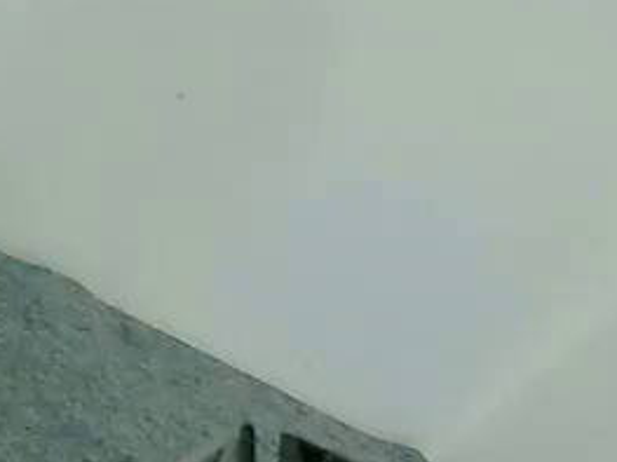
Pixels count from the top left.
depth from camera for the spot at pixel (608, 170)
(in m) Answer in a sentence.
The spot at pixel (608, 170) has a depth from the camera of 0.613 meters.
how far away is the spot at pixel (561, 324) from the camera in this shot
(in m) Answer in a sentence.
Judging by eye, the spot at pixel (561, 324) is 0.689 meters from the camera.
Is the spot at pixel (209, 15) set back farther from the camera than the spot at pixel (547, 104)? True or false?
False.
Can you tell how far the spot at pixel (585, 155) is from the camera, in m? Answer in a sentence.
The distance between the lens and the spot at pixel (585, 155) is 0.602 meters.
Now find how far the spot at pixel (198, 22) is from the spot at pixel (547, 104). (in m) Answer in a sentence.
In the real scene, the spot at pixel (547, 104) and the spot at pixel (198, 22) are separated by 0.199 meters, point to point.
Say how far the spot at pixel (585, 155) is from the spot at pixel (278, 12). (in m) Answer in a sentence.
The spot at pixel (278, 12) lies at a distance from the spot at pixel (585, 155) of about 0.211 meters.
